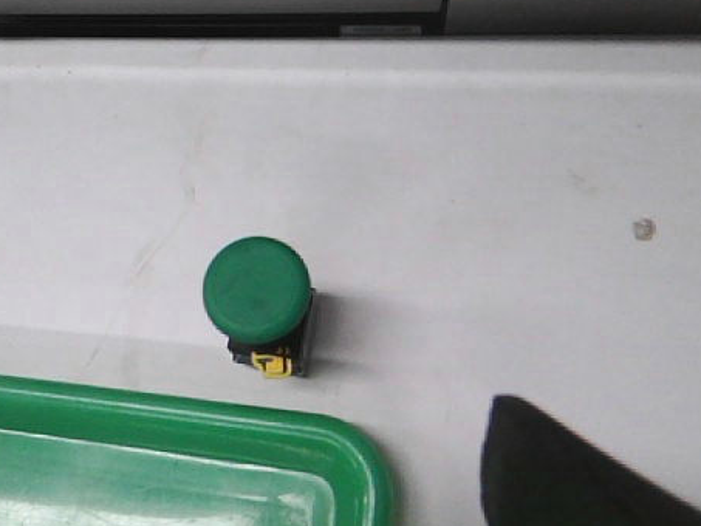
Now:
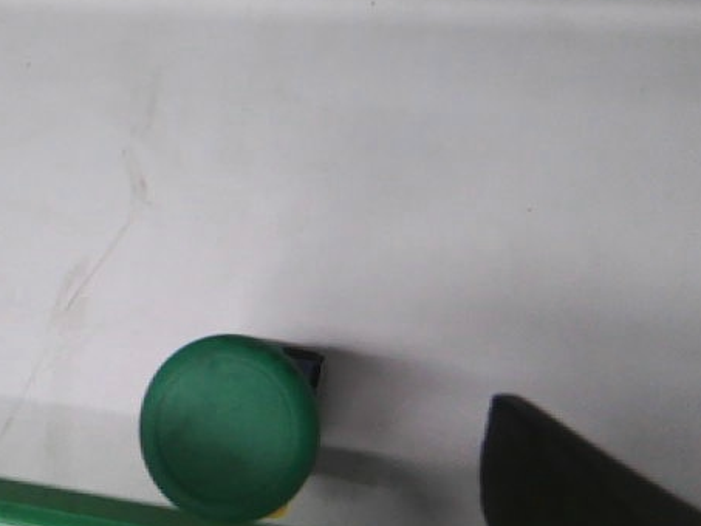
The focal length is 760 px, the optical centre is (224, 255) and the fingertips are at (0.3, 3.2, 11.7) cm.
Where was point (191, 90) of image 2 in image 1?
[226, 131]
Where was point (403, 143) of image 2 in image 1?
[369, 161]
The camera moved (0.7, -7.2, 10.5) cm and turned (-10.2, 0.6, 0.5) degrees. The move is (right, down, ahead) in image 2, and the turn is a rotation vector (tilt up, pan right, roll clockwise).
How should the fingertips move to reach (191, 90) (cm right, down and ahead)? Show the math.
In image 1: (226, 131)
Lens distortion: small
Corrected for the turn = (226, 131) rotated by (10.2, -0.6, -0.5) degrees = (216, -14)
Parallax in y = -14 − 90 = -104 px
Pixels from centre = -14 − 255 = -269 px
Depth = (focal length × move down − pixels from centre × move ahead) / parallax = (760 × (-7.2) − (-269) × 10.5) / (-104) = (-5472 − (-2824.5)) / (-104) = -2647.5 / (-104) = 25.5 cm
Right of the camera = (x − centre x) × depth / focal length = (191 − 224) × 25.5 / 760 = -1.1 cm
Down from the camera = (y − centre y) × depth / focal length = (90 − 255) × 25.5 / 760 = -5.5 cm
From the fingertips = (right, down, depth) − fingertips = (-1.1, -5.5, 25.5) − (0.3, 3.2, 11.7) = (-1.4, -8.7, 13.8) cm
Between the fingers? no
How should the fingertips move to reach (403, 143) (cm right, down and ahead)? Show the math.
In image 1: (369, 161)
Lens distortion: small
Corrected for the turn = (369, 161) rotated by (10.2, -0.6, -0.5) degrees = (365, 18)
Parallax in y = 18 − 143 = -125 px
Pixels from centre = 18 − 255 = -237 px
Depth = (focal length × move down − pixels from centre × move ahead) / parallax = (760 × (-7.2) − (-237) × 10.5) / (-125) = (-5472 − (-2488.5)) / (-125) = -2983.5 / (-125) = 23.9 cm
Right of the camera = (x − centre x) × depth / focal length = (403 − 224) × 23.9 / 760 = 5.6 cm
Down from the camera = (y − centre y) × depth / focal length = (143 − 255) × 23.9 / 760 = -3.5 cm
From the fingertips = (right, down, depth) − fingertips = (5.6, -3.5, 23.9) − (0.3, 3.2, 11.7) = (5.3, -6.7, 12.2) cm
Between the fingers? no
